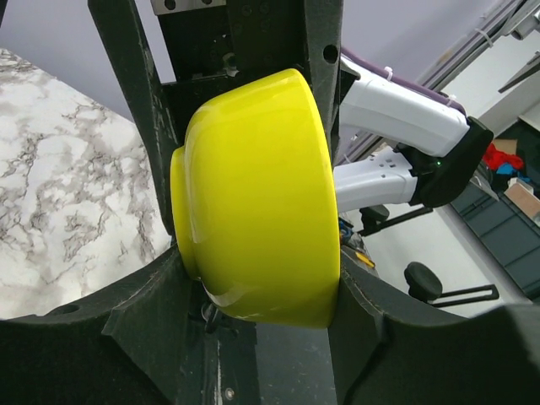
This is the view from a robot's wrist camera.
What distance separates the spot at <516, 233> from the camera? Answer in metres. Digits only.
2.05
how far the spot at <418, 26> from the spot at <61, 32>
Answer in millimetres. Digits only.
611
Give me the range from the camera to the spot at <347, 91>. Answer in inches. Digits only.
12
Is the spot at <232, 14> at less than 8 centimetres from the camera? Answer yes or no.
no
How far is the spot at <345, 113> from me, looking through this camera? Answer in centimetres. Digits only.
32
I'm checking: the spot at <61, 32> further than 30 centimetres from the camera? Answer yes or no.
yes
